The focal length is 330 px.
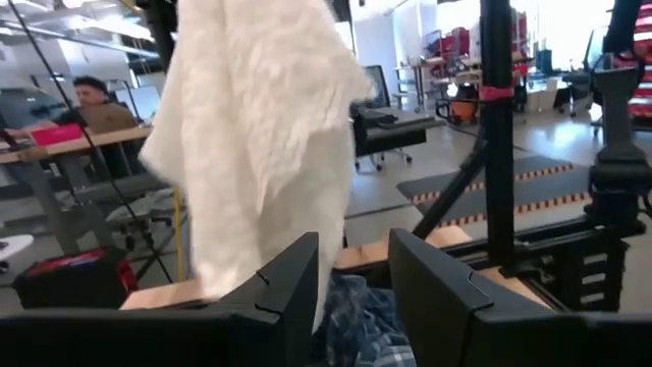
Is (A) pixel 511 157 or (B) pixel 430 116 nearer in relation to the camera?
(A) pixel 511 157

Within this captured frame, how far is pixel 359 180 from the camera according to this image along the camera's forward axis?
3536mm

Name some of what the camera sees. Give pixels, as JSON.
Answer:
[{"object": "desk", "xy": [96, 141]}, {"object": "garment", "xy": [255, 153]}]

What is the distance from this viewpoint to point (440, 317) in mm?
71

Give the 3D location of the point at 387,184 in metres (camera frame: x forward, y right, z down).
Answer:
(3.306, 0.589, -0.029)

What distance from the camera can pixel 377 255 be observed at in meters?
0.694

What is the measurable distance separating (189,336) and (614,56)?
0.874m

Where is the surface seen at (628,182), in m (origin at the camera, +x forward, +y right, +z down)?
(0.589, 0.540, -0.007)

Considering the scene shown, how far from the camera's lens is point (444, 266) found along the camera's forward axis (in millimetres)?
75

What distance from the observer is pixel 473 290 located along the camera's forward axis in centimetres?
6.4

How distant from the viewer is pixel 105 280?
174.7cm

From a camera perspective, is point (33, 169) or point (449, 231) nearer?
point (449, 231)

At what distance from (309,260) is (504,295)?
0.042 m

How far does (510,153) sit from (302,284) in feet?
1.825

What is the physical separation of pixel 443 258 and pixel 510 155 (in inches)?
20.90

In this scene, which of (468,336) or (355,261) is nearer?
(468,336)

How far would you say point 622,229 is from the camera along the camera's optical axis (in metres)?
0.605

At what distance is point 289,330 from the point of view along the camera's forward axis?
0.061 meters
